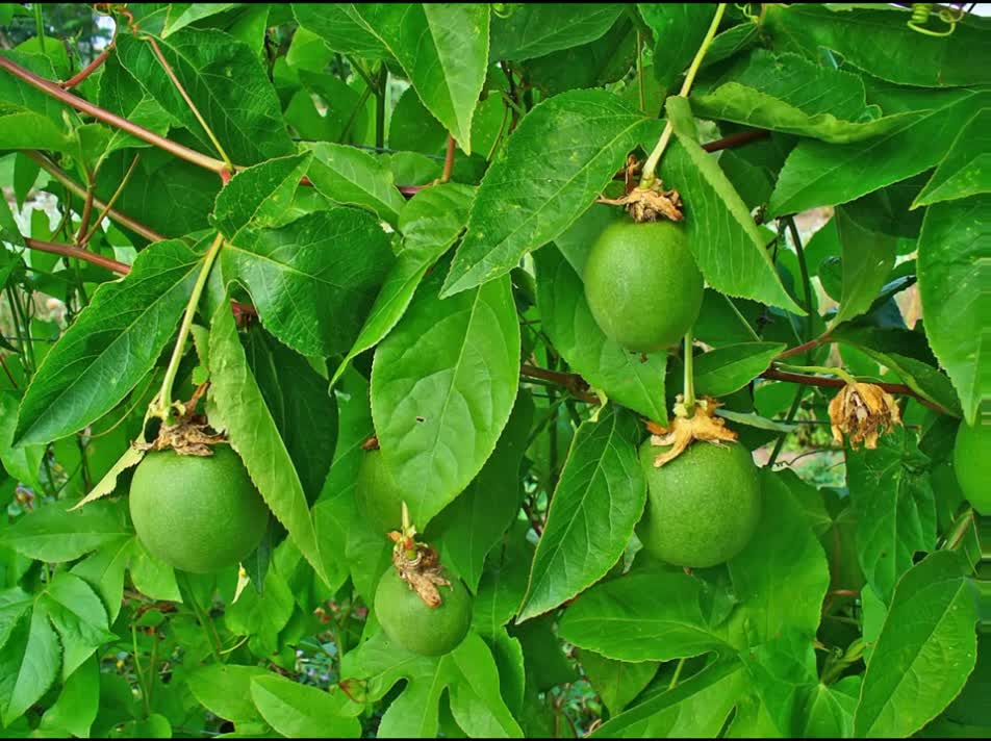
Q1. Is the large round fruit at 197,509 more than 4 cm wide, edge to edge? Format: JSON
A1. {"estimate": true}

Q2. Quick question, how long is the green lobed leaf at 256,435 in cm? Format: JSON
A2. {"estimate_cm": 10.0}

Q3. how wide the green stem at 183,334 is in cm? Format: JSON
A3. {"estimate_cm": 0.3}

